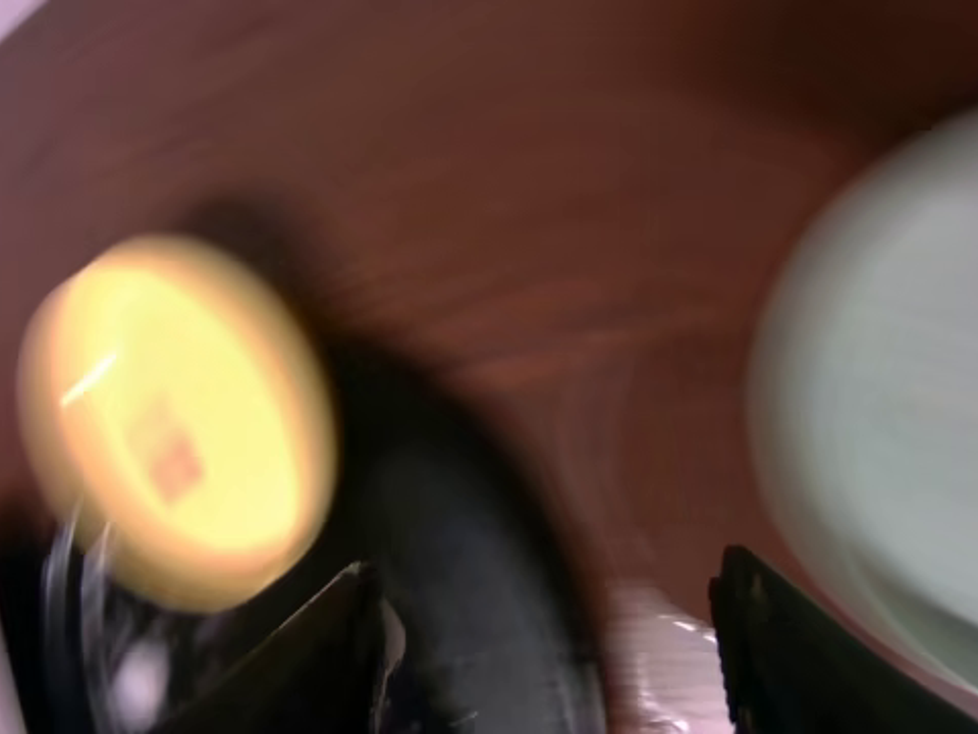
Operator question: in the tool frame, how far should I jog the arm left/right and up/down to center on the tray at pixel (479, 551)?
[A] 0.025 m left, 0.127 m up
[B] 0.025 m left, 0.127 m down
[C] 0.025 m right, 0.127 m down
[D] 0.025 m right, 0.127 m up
B

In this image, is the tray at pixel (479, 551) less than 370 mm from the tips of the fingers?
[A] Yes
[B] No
A

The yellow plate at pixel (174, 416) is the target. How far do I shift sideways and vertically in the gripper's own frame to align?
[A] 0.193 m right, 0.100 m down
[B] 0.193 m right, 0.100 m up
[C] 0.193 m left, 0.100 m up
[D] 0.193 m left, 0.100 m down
D

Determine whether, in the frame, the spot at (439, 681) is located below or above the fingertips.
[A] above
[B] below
B

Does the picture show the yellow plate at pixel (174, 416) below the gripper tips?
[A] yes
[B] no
B

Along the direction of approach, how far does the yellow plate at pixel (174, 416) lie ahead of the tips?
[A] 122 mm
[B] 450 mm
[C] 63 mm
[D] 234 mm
D

